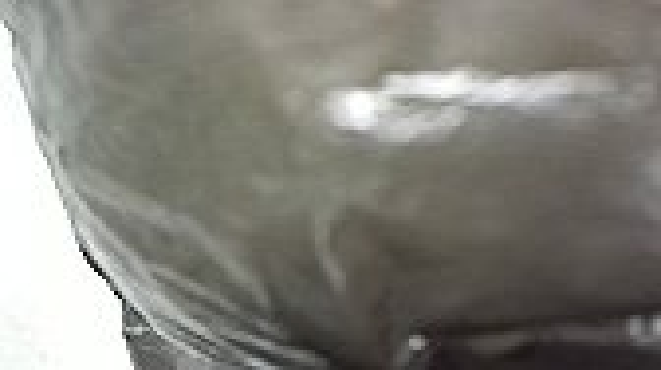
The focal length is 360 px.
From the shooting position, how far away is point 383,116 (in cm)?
10.0

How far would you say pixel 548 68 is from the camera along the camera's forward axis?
3.87 inches

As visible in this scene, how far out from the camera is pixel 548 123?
0.10 metres

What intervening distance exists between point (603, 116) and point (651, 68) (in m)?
0.01

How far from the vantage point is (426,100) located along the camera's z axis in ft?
0.34

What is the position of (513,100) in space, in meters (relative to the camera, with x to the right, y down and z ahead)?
(0.050, -0.023, 0.097)

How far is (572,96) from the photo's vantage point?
0.323ft

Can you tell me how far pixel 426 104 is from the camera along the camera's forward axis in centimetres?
10.3

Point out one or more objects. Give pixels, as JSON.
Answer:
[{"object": "trash bag", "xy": [245, 167]}]

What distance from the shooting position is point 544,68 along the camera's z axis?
9.8 centimetres

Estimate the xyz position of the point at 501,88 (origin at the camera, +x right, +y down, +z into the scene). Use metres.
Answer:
(0.047, -0.026, 0.098)

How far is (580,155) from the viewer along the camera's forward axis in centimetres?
9.3
